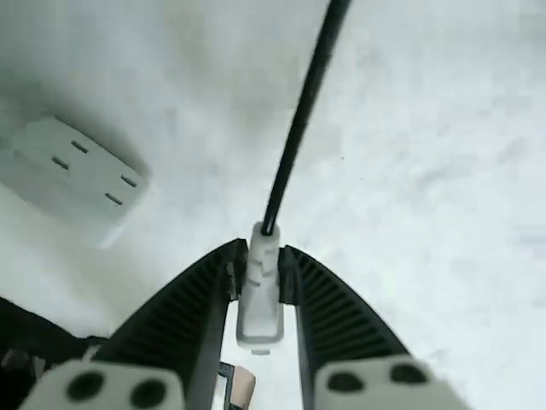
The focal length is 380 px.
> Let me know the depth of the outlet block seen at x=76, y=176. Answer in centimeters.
I'd estimate 14.2 centimeters.
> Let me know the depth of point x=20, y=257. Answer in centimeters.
I'd estimate 21.1 centimeters.
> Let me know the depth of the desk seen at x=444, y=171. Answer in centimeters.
I'd estimate 14.8 centimeters.
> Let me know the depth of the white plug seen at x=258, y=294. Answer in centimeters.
I'd estimate 12.4 centimeters.
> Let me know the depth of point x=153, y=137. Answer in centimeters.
I'd estimate 15.4 centimeters.
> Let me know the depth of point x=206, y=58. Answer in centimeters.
I'd estimate 13.1 centimeters.
